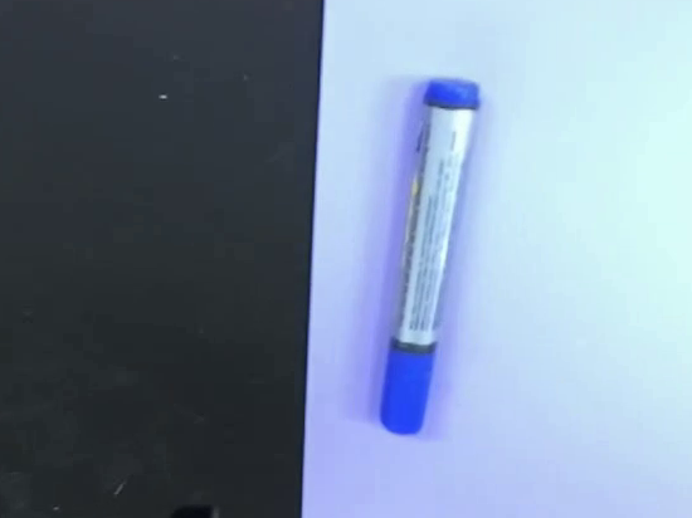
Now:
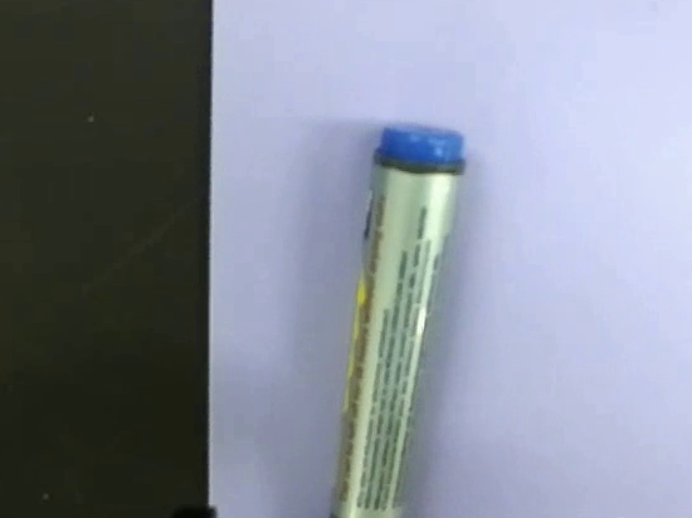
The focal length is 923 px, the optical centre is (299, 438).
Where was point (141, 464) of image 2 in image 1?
[265, 308]
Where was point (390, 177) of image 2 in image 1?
[433, 112]
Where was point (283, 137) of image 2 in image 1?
[366, 88]
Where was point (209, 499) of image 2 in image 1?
[309, 332]
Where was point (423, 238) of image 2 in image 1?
[454, 150]
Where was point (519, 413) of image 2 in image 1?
[515, 270]
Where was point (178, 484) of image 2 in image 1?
[289, 322]
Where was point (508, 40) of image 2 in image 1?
[508, 25]
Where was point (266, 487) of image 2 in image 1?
[347, 323]
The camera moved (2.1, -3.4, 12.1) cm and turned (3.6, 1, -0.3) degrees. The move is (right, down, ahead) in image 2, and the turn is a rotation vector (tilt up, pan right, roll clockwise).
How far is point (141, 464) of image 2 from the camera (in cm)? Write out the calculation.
In image 1: (265, 308)
Lens distortion: small
Corrected for the turn = (265, 308) rotated by (-3.6, -1, 0.3) degrees = (250, 366)
Parallax in x = 250 - 141 = 109 px
Pixels from centre = 250 - 299 = -49 px
Depth = (focal length * move right - pixels from centre * move ahead) / parallax = (923 * 2.1 - (-49) * 12.1) / 109 = (1938.3 - (-592.9)) / 109 = 2531.2 / 109 = 23.2 cm
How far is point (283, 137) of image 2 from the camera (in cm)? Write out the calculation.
In image 1: (366, 88)
Lens distortion: small
Corrected for the turn = (366, 88) rotated by (-3.6, -1, 0.3) degrees = (350, 154)
Parallax in x = 350 - 283 = 67 px
Pixels from centre = 350 - 299 = 51 px
Depth = (focal length * move right - pixels from centre * move ahead) / parallax = (923 * 2.1 - 51 * 12.1) / 67 = (1938.3 - 617.1) / 67 = 1321.2 / 67 = 19.7 cm
